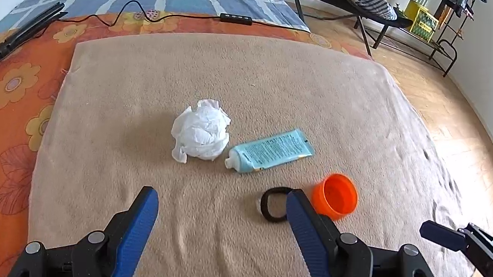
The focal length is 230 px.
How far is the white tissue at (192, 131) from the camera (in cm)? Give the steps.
Actual size ≈ 5.2 cm
Edge pixels: (171, 132), (225, 130)
Size in the image = √((225 - 171)² + (132 - 130)²) = 54 px
Depth = focal length × actual size / size in the image = 230 × 5.2 / 54 = 22.1 cm
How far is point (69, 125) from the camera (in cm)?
21.9
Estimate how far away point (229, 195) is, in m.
0.205
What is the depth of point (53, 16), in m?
0.358
